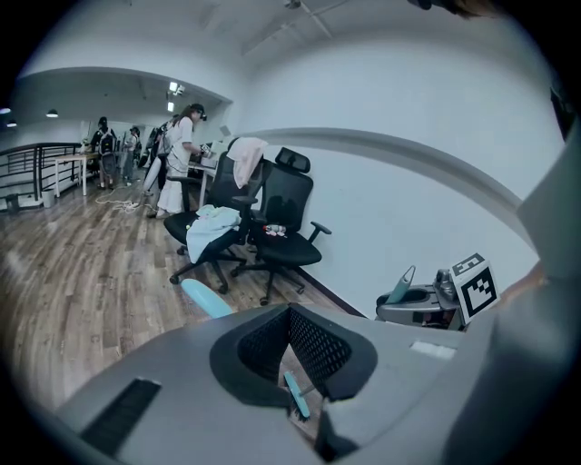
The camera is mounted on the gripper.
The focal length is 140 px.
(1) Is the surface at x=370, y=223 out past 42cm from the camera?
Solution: yes
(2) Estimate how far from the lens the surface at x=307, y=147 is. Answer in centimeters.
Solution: Approximately 135.8cm.
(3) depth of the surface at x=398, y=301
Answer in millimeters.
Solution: Somewhere near 182mm.
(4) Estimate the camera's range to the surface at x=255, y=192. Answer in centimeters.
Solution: Approximately 106.5cm.
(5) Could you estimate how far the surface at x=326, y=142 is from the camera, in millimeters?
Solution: Roughly 1209mm from the viewpoint.
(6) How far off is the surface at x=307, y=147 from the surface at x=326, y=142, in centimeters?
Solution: Close to 23.1cm.
